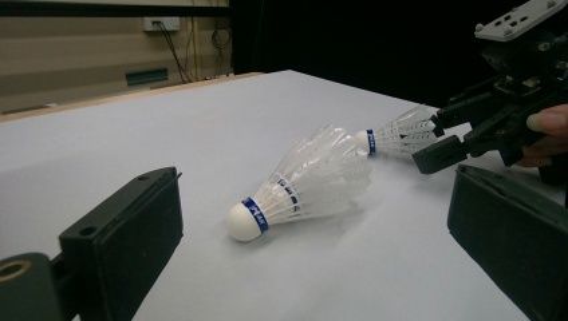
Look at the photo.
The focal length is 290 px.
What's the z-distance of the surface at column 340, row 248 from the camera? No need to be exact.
That's 20 cm.
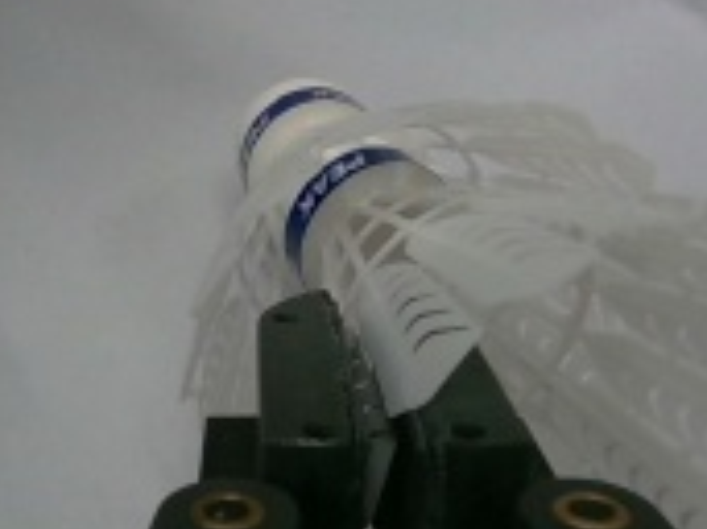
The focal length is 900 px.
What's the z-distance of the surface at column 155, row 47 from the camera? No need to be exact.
That's 22 cm.
